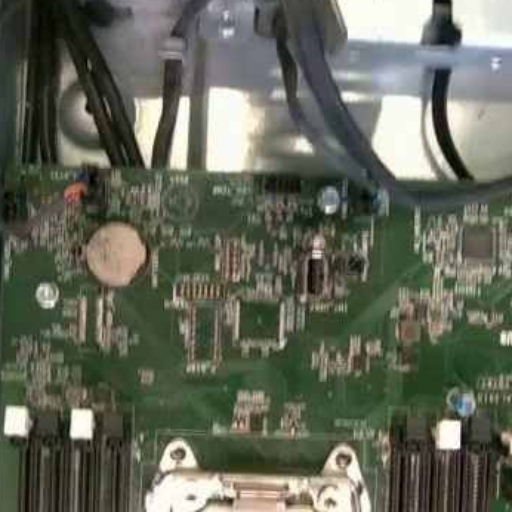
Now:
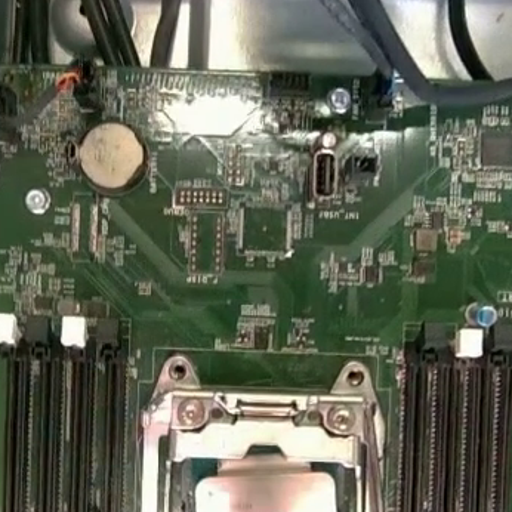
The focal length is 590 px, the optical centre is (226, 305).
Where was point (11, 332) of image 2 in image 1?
[23, 424]
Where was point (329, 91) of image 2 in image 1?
[320, 190]
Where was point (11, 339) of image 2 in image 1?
[23, 430]
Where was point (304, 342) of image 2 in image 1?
[295, 426]
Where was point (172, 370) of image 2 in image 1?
[173, 453]
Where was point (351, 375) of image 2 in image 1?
[339, 457]
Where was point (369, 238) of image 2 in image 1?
[356, 329]
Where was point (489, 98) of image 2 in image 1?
[468, 200]
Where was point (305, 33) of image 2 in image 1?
[298, 129]
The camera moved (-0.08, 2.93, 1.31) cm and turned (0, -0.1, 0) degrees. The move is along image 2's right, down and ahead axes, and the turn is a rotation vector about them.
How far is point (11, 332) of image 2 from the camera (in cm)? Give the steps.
Match in image 1: (23, 424)
Lens distortion: small
With the camera's turn undone = (23, 424) rotated by (0, 0.1, 0) degrees = (24, 424)
Shift in y = 424 - 332 = 92 px
Pixels from centre = 424 - 305 = 119 px
Depth = (focal length * move down - pixels from centre * move ahead) / shift = (590 * 2.93 - 119 * 1.31) / 92 = (1728.7 - 155.89) / 92 = 1572.81 / 92 = 17.1 cm
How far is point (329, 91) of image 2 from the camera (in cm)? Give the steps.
Match in image 1: (320, 190)
Lens distortion: small
With the camera's turn undone = (320, 190) rotated by (0, 0.1, 0) degrees = (321, 190)
Shift in y = 190 - 91 = 99 px
Pixels from centre = 190 - 305 = -115 px
Depth = (focal length * move down - pixels from centre * move ahead) / shift = (590 * 2.93 - (-115) * 1.31) / 99 = (1728.7 - (-150.65)) / 99 = 1879.35 / 99 = 19.0 cm
